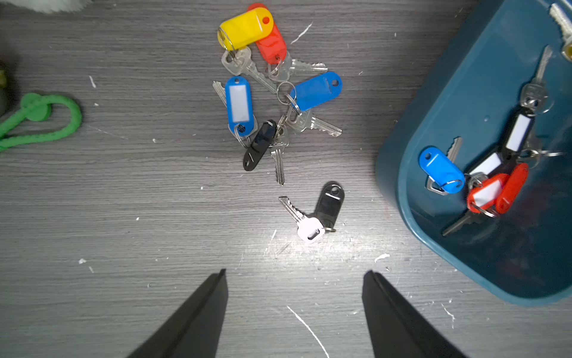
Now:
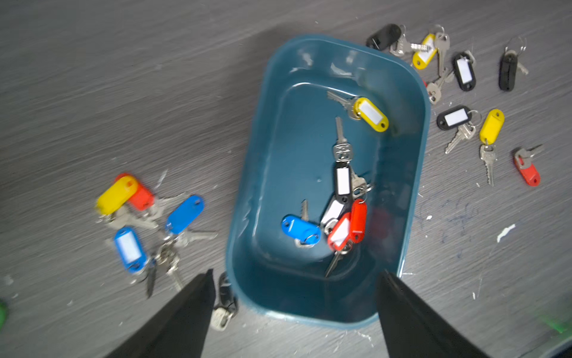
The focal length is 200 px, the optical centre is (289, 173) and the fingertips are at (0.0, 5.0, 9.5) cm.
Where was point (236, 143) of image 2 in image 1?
[407, 27]
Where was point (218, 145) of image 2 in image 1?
[385, 19]
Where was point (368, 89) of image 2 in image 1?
out of view
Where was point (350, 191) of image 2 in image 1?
[518, 150]
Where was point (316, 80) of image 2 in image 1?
out of view
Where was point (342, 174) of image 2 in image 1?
[520, 125]
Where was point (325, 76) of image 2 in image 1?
out of view
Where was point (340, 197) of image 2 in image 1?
[506, 151]
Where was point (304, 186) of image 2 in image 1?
[468, 121]
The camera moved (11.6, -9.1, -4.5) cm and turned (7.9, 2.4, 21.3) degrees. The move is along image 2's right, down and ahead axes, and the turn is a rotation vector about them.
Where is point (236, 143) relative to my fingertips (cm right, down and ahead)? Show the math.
Match in image 1: (407, 27)
Lens distortion: small
Corrected for the turn = (407, 27) rotated by (-7.9, -2.4, -21.3) degrees = (337, 40)
Disparity in y = 40 - 143 = -103 px
Pixels from centre = 40 - 173 = -133 px
Depth = (focal length × move down - pixels from centre × move ahead) / disparity = (200 × (-9.1) - (-133) × (-4.5)) / (-103) = (-1820 - 598.5) / (-103) = -2418.5 / (-103) = 23.5 cm
Right of the camera ≈ -6.3 cm
Down from the camera ≈ -3.3 cm
Offset = (right, down, depth) - fingertips = (-6.3, -3.3, 23.5) - (0.0, 5.0, 9.5) = (-6.3, -8.3, 14.0) cm
Between the fingers? no
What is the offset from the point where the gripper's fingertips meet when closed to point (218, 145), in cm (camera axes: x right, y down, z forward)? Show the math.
Match in image 1: (385, 19)
Lens distortion: small
Corrected for the turn = (385, 19) rotated by (-7.9, -2.4, -21.3) degrees = (316, 41)
Disparity in y = 41 - 145 = -104 px
Pixels from centre = 41 - 173 = -132 px
Depth = (focal length × move down - pixels from centre × move ahead) / disparity = (200 × (-9.1) - (-132) × (-4.5)) / (-104) = (-1820 - 594) / (-104) = -2414 / (-104) = 23.2 cm
Right of the camera ≈ -8.3 cm
Down from the camera ≈ -3.0 cm
Offset = (right, down, depth) - fingertips = (-8.3, -3.0, 23.2) - (0.0, 5.0, 9.5) = (-8.3, -8.0, 13.7) cm
Between the fingers? no
